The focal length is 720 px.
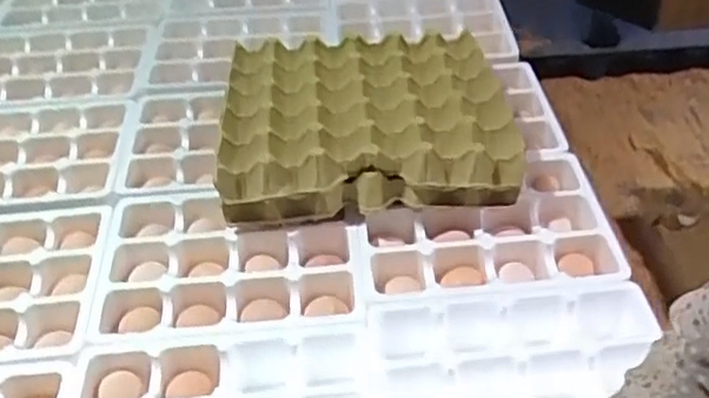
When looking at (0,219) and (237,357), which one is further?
(0,219)

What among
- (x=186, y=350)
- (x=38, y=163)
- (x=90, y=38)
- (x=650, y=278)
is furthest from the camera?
(x=650, y=278)

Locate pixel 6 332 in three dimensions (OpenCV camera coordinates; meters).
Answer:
(-0.323, 0.124, 0.668)

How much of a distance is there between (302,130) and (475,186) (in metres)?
0.186

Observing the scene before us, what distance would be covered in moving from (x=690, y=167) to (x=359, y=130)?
2.198 meters

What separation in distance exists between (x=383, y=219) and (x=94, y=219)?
307 millimetres

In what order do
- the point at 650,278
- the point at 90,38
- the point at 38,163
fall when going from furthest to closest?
the point at 650,278
the point at 90,38
the point at 38,163

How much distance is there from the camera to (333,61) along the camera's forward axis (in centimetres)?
88.9

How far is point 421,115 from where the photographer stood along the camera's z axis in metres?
0.767

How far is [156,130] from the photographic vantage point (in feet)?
2.911

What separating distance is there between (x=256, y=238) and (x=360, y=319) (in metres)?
0.158

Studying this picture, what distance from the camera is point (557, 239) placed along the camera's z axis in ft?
2.320

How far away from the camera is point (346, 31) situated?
1.220m

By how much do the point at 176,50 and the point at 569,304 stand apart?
674mm

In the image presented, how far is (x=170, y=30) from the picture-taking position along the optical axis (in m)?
1.087

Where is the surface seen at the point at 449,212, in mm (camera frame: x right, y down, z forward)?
(97, 14, 736)

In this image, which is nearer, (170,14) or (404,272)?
(404,272)

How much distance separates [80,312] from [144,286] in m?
0.059

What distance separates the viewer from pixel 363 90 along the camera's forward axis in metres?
0.812

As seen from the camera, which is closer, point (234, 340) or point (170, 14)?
point (234, 340)

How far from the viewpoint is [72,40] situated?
1054mm

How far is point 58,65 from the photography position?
3.293 ft

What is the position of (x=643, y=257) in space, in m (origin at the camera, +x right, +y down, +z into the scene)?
(0.850, 0.171, 2.115)
